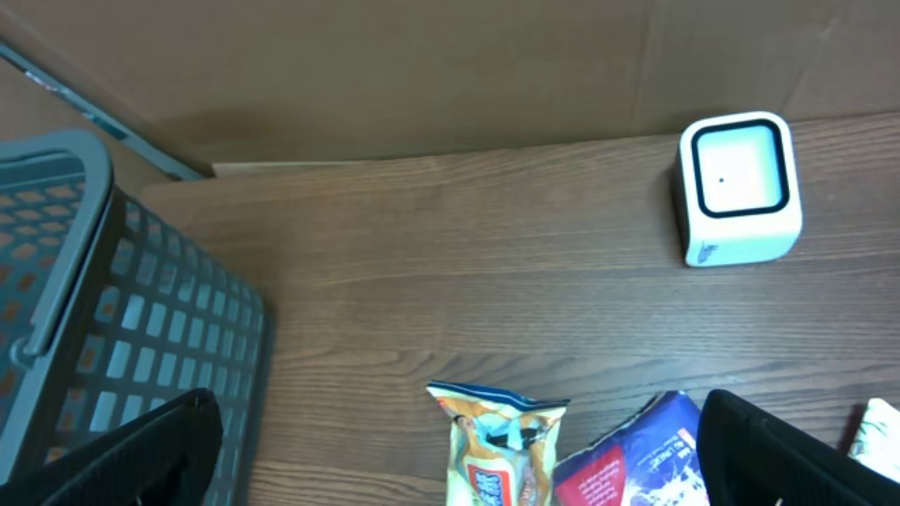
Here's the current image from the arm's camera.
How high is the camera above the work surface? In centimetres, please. It's 47.1 cm up.
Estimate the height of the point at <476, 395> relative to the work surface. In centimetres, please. Its height is 5.3 cm.
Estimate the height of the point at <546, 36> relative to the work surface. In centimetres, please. Its height is 14.7 cm.
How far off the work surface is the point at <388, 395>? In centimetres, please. It's 0.0 cm up.
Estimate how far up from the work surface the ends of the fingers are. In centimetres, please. I'd estimate 37.4 cm.
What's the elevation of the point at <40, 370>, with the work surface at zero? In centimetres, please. It's 27.3 cm up.
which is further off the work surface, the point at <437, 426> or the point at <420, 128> It's the point at <420, 128>.
